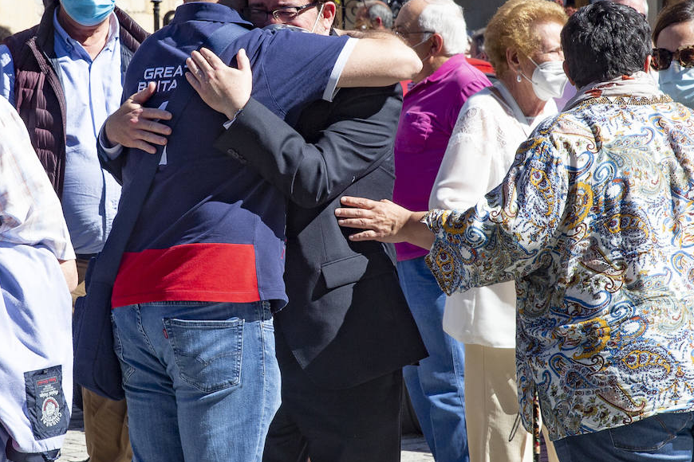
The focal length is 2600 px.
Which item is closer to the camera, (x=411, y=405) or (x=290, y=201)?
(x=290, y=201)

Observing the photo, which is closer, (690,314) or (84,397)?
(690,314)

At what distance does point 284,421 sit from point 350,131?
0.93 metres

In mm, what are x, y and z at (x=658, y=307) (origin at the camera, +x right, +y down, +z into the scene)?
(701, 171, 5854)

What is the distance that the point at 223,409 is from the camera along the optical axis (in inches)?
239

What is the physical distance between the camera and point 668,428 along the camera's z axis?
5892 millimetres

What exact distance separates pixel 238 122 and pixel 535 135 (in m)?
0.69

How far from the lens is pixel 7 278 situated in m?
5.91

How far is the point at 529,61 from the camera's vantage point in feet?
29.6

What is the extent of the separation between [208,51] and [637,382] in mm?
1286

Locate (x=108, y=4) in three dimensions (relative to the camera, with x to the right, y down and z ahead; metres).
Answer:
(-0.83, -0.79, 9.04)

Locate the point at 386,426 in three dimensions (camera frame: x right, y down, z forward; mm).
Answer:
(105, 522, 6951)

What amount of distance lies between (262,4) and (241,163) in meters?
0.59

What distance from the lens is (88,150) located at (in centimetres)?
891

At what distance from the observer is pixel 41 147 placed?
8769 mm

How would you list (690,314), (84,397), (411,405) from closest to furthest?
(690,314), (84,397), (411,405)

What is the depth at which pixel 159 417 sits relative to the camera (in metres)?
6.31

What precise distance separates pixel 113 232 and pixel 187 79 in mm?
426

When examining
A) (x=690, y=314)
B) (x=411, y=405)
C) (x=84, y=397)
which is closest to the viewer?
(x=690, y=314)

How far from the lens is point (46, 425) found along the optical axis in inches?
232

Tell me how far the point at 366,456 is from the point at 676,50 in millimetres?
1993

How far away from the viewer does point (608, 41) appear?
6.21 m

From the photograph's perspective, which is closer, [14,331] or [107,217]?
[14,331]
